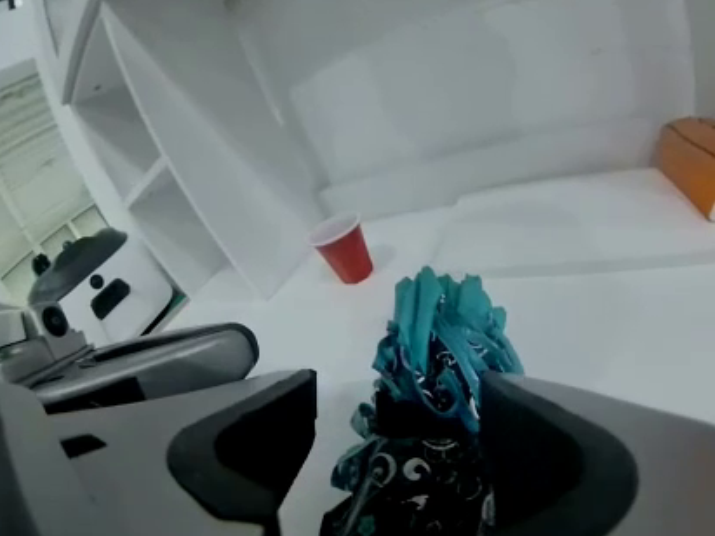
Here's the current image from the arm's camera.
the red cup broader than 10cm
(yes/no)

No.

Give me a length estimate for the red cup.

Around 9.8cm.

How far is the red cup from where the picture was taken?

Around 32.8cm.

